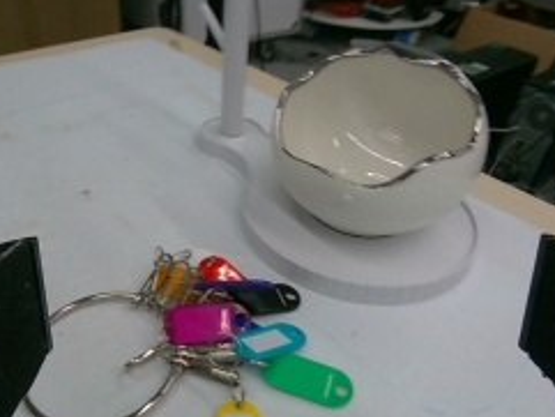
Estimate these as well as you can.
**Question:** How long is the pink tag @ 203,323 at its longest point?
**Answer:** Tip to tip, the pink tag @ 203,323 measures about 47 millimeters.

**Question:** Estimate the camera's range to the pink tag @ 203,323.
**Answer:** The pink tag @ 203,323 appears at a camera distance of 272 millimeters.

**Question:** How wide do my fingers need to spread to hold the pink tag @ 203,323?
**Answer:** The pink tag @ 203,323 is approximately 20 millimeters in width.

**Question:** Find the distance between the egg-shaped white bowl and the camera.
**Answer:** The egg-shaped white bowl is at a depth of 361 millimeters.

